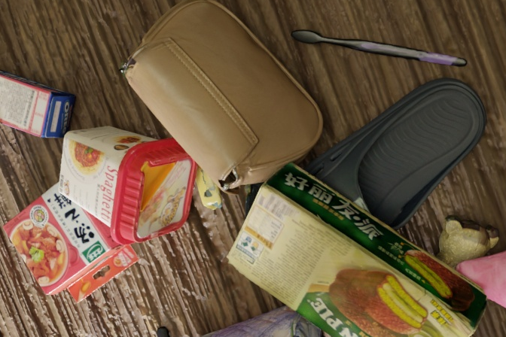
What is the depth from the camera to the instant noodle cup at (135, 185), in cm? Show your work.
Edges: (58, 183), (194, 183)
Actual span across the view ≈ 15.3 cm
Span in pixels = 194 - 58 = 136 px
Focal length ≈ 690 px
Distance = focal length · actual span / span in pixels = 690 · 15.3 / 136 = 77.6 cm
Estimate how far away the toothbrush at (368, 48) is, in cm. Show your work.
Edges: (291, 34), (466, 61)
Actual span across the view ≈ 18.8 cm
Span in pixels = √((466 - 291)² + (61 - 34)²) = 177 px
Distance = focal length · actual span / span in pixels = 690 · 18.8 / 177 = 73.3 cm
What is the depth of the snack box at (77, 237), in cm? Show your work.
Edges: (35, 199), (103, 285)
Actual span across the view ≈ 13.4 cm
Span in pixels = √((103 - 35)² + (285 - 199)²) = 110 px
Distance = focal length · actual span / span in pixels = 690 · 13.4 / 110 = 84.1 cm
